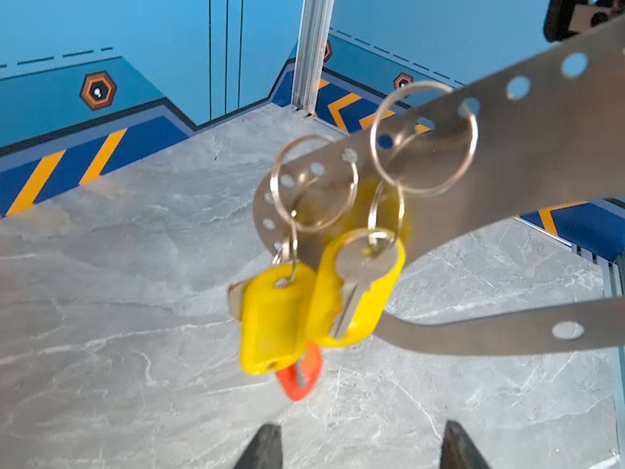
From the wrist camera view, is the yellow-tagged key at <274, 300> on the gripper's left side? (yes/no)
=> yes
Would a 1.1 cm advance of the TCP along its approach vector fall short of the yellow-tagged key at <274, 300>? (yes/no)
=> yes
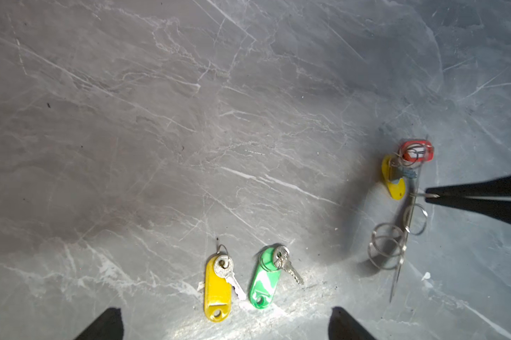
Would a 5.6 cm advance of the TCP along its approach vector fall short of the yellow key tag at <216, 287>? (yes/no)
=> yes
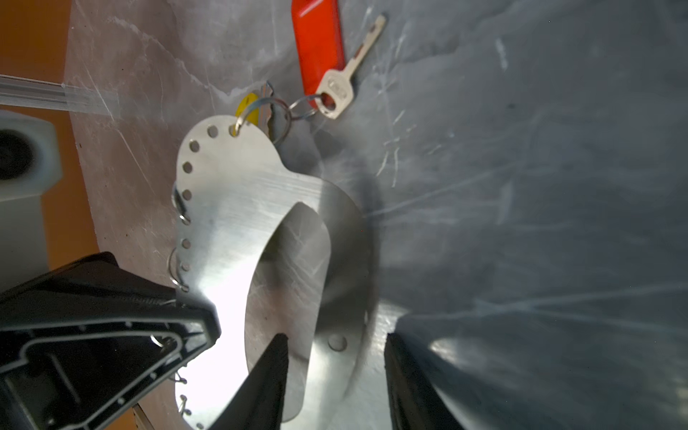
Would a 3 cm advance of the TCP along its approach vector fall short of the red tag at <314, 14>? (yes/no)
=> yes
